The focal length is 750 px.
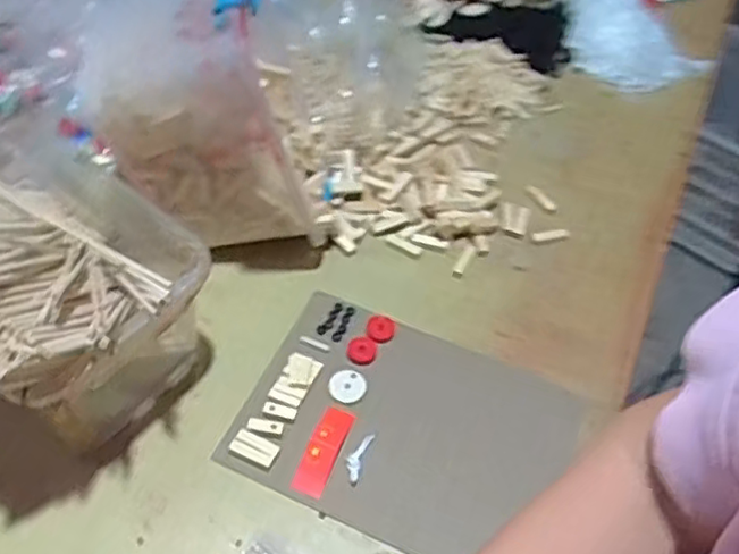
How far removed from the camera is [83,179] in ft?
2.27

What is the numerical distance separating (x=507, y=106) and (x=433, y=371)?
0.37 m

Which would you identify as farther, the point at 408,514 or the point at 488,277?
the point at 488,277

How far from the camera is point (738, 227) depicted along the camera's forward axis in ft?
5.39

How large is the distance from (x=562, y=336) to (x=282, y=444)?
0.30 metres

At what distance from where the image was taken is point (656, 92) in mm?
950

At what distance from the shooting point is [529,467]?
0.67m

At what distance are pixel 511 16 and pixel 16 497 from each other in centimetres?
78.8

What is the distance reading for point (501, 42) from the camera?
37.02 inches

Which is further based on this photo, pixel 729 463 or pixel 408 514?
pixel 408 514

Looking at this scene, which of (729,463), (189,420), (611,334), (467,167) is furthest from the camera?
(467,167)

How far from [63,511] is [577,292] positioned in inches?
21.37

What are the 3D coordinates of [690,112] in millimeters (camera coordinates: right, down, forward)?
(387, -198, 926)

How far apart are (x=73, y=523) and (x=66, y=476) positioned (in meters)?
0.04

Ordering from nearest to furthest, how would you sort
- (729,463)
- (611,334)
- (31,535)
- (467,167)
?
(729,463) < (31,535) < (611,334) < (467,167)

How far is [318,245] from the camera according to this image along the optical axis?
782 mm

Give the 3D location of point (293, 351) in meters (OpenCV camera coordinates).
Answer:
(-0.075, 0.073, 0.735)

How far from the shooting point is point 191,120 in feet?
2.03

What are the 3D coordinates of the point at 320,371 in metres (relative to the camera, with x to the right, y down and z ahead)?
(-0.047, 0.091, 0.719)

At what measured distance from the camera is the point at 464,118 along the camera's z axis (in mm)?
919

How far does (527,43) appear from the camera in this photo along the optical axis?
37.38 inches

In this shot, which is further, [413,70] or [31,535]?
[413,70]

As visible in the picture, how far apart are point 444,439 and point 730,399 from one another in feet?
1.24
